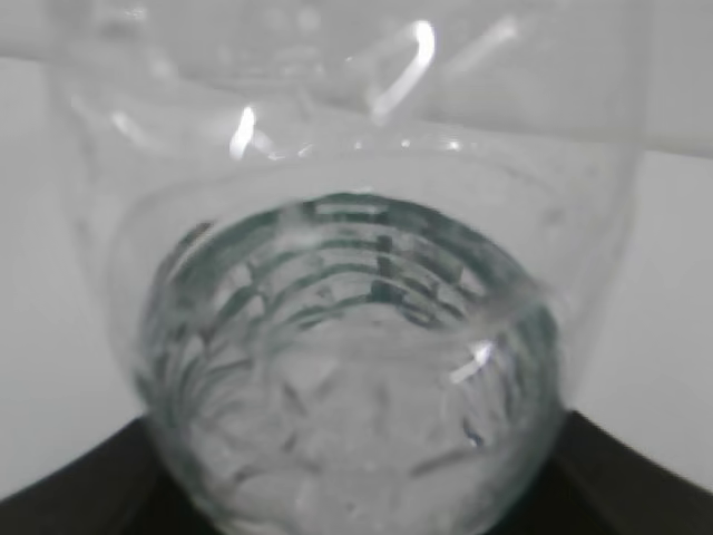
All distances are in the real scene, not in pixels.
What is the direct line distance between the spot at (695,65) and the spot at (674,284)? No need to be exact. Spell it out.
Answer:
Twenty centimetres
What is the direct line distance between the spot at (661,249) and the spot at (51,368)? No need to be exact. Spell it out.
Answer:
Thirty-two centimetres
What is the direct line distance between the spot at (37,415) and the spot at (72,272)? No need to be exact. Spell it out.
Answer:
Nine centimetres
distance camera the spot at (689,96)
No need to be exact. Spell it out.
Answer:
Forty-one centimetres
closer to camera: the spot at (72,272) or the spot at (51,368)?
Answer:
The spot at (51,368)
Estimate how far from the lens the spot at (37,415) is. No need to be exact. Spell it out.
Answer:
Twenty-two centimetres
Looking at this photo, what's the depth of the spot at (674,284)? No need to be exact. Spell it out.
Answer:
Twenty-nine centimetres
